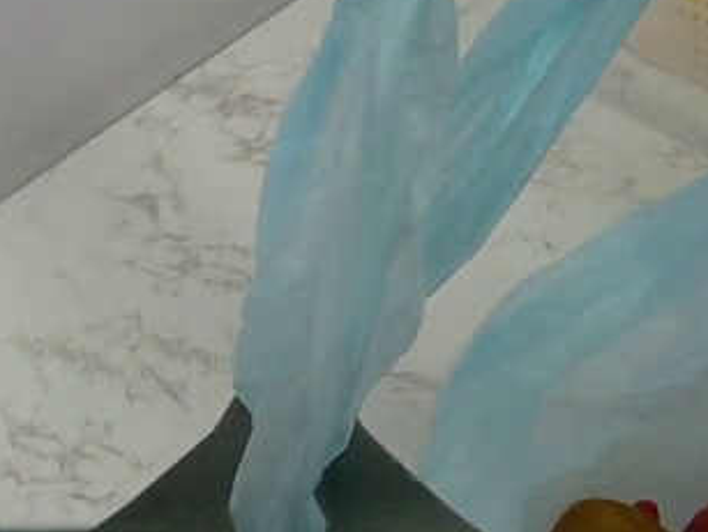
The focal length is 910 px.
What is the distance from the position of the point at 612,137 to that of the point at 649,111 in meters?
0.031

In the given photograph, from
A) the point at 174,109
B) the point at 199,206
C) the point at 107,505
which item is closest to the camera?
the point at 107,505

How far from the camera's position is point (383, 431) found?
44.7 centimetres

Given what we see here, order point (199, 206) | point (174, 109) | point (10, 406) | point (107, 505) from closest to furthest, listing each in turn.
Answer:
point (107, 505)
point (10, 406)
point (199, 206)
point (174, 109)

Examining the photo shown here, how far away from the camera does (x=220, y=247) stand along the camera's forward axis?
540 millimetres

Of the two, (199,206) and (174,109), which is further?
(174,109)

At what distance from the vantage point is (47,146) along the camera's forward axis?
62.2cm

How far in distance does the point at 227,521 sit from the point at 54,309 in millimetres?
480

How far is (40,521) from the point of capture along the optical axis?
446mm

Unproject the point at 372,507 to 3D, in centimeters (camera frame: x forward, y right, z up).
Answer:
(8.7, 0.2, -2.3)

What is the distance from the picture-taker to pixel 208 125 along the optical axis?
61.2cm

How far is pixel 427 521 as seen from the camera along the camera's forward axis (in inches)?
3.34

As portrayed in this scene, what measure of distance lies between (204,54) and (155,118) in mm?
76

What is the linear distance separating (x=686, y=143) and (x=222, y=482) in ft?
1.617

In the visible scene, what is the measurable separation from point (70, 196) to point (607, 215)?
340mm

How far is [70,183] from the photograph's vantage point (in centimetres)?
60.0

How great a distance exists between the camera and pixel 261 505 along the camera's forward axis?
0.287 ft

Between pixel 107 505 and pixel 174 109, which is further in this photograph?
pixel 174 109

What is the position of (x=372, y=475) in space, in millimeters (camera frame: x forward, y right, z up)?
(96, 2, -22)

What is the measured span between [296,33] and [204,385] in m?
0.297

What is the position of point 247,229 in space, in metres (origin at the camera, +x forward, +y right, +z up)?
(0.545, -0.065, 0.022)

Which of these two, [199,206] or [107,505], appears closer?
[107,505]

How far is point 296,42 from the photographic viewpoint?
653mm
